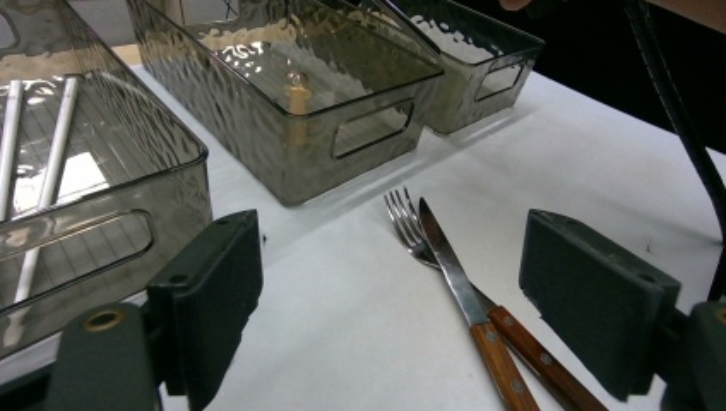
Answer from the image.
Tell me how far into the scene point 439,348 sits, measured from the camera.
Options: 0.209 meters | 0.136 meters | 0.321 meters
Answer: 0.209 meters
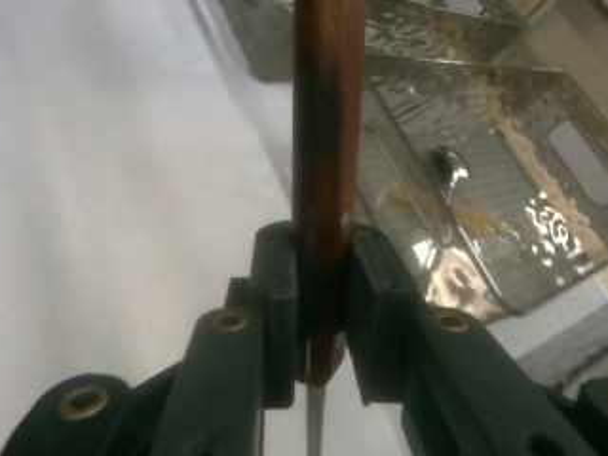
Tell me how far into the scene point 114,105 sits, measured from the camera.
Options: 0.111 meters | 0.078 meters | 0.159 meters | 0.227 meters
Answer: 0.227 meters
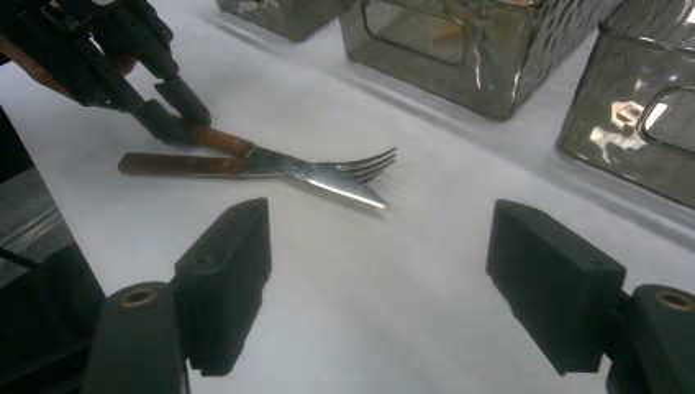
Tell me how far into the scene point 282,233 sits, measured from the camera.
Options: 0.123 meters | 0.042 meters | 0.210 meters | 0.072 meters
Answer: 0.210 meters
